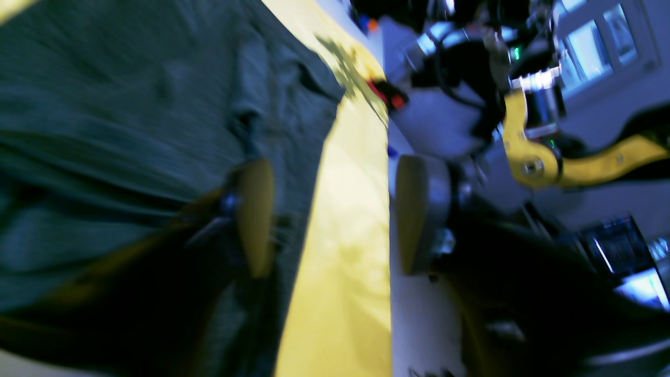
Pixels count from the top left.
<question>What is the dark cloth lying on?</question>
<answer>A yellow surface</answer>
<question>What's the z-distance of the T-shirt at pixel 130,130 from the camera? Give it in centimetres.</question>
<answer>14.9</answer>
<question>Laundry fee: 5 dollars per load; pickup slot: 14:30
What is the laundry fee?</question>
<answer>5 dollars per load</answer>
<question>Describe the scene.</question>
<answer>A rumpled dark blue cloth lies on a yellow surface, with two blurry dark gripper fingers in the foreground. To the right, beyond the surface's edge, there is a grey floor, and a yellow and black mechanical arm is visible. The background is cluttered and has bright window-like panes.</answer>
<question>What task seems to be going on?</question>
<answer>A robot seems to be handling or folding a piece of dark fabric.</answer>
